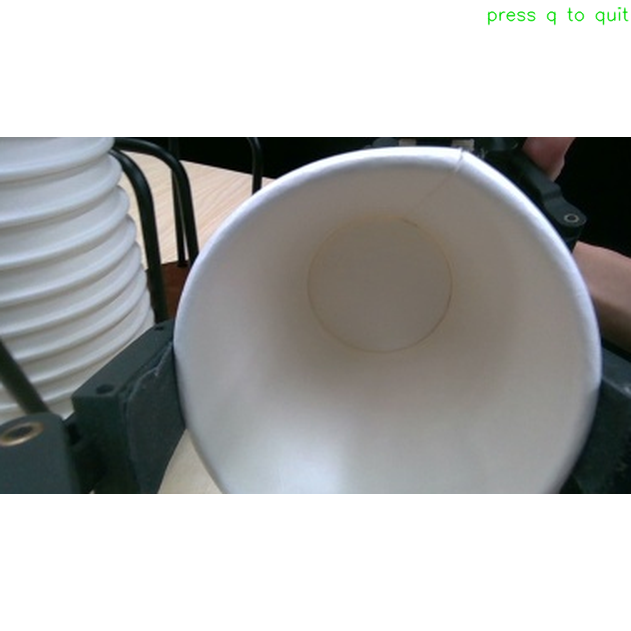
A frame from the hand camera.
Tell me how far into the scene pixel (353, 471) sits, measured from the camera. 3 inches
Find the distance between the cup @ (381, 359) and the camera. 5 inches
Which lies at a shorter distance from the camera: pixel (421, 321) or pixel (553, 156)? Pixel (421, 321)
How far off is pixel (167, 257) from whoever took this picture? 13 inches
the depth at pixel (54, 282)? 5 inches
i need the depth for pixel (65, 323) 5 inches
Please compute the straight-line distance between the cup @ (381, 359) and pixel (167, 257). 11 inches
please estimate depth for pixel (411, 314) 4 inches
